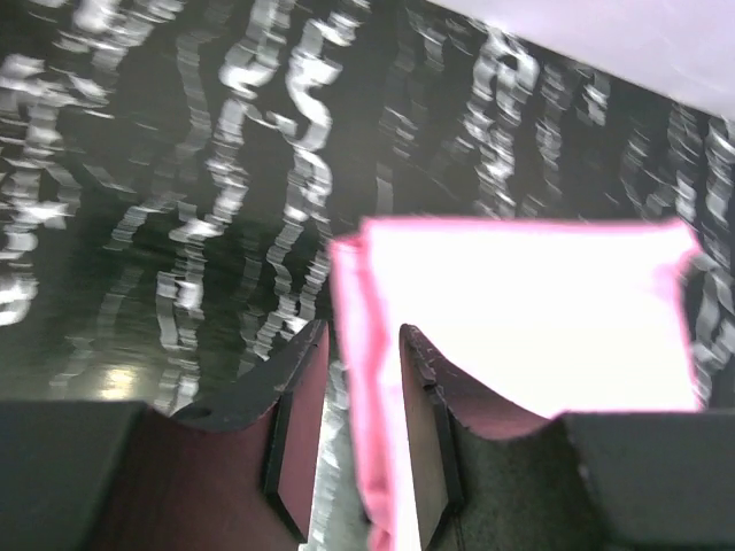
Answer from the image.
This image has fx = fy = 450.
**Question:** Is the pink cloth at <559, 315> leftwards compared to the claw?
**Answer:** No

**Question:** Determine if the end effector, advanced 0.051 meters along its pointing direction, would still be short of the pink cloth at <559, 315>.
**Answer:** Yes

